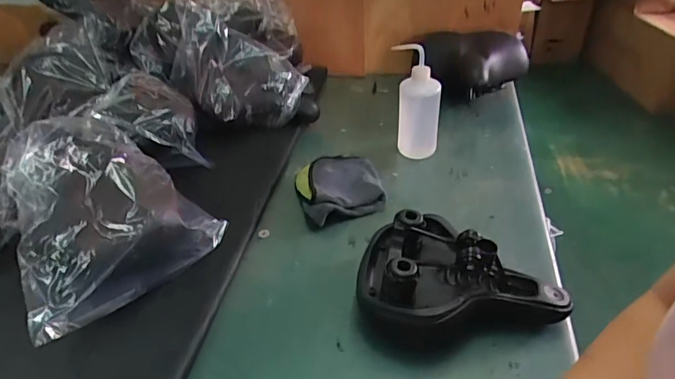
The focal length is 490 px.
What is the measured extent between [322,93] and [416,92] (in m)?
0.33

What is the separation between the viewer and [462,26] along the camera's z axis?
124.8cm

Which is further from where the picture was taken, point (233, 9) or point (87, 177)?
point (233, 9)

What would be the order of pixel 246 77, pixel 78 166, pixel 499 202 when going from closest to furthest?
pixel 78 166 → pixel 499 202 → pixel 246 77

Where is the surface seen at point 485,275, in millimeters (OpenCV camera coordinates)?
(173, 101, 572)

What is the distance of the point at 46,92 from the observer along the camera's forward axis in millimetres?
889

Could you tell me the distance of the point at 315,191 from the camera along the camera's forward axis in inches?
30.29

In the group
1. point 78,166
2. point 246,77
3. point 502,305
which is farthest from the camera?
point 246,77

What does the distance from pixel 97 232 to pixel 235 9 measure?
0.59 metres

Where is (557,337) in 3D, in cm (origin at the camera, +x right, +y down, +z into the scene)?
(26.2, 17.6, 58.0)

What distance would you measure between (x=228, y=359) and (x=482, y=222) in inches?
16.84

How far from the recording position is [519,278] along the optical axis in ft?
1.96

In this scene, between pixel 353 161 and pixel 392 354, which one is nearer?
pixel 392 354

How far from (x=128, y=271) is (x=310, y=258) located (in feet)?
0.80

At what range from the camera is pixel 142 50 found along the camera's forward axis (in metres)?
1.02

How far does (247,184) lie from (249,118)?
166 millimetres

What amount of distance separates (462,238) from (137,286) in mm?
408

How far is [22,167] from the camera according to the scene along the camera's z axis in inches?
25.51

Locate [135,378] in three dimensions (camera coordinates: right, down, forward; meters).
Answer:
(-0.226, 0.212, 0.547)

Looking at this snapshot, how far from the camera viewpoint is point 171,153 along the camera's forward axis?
2.740 feet

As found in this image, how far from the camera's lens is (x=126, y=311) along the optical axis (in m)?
0.60

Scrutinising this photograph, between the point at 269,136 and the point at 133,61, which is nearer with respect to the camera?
the point at 269,136

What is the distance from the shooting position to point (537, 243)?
719 millimetres
